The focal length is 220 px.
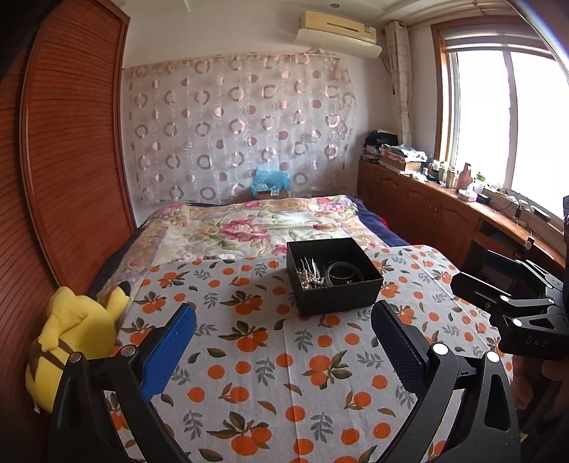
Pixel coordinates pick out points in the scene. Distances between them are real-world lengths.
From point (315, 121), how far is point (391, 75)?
1.15 m

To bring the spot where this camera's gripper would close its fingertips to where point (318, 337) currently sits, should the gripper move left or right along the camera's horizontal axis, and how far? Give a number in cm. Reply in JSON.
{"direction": "right", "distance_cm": 4.7}

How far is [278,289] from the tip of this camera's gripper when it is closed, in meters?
0.24

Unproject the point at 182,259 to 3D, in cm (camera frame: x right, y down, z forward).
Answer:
(-42.8, 6.9, 85.0)

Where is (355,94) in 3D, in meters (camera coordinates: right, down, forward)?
(0.746, -1.538, 1.812)

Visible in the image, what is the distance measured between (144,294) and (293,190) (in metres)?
1.99

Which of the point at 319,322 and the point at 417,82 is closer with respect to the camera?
the point at 319,322

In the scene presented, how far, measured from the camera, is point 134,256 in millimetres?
801

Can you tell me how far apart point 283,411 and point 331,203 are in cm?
143.1

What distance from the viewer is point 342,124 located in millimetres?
1942

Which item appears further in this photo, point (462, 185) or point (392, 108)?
point (392, 108)

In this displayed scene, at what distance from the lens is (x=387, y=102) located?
1881mm

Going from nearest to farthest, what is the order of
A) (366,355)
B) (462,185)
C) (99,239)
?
(366,355) < (99,239) < (462,185)

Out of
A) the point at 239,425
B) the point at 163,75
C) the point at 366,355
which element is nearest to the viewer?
the point at 239,425

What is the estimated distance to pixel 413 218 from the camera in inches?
59.95

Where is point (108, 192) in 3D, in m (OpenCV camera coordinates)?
(-0.903, -0.255, 0.835)

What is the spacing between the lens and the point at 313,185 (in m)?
2.21

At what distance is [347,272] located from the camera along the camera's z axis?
378mm

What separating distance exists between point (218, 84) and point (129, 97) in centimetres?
90.9

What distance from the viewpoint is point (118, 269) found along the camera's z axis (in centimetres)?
70.8

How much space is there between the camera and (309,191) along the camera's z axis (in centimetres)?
222.2

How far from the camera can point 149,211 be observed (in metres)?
1.96

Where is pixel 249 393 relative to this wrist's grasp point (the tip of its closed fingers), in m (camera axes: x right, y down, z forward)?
(-0.040, 0.138, 0.076)

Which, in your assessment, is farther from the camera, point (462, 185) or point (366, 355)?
point (462, 185)

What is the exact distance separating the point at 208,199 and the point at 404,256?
1.98 metres

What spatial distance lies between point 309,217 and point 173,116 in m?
1.58

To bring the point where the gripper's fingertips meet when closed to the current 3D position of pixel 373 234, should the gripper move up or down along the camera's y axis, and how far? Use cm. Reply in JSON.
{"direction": "up", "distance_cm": 7.7}
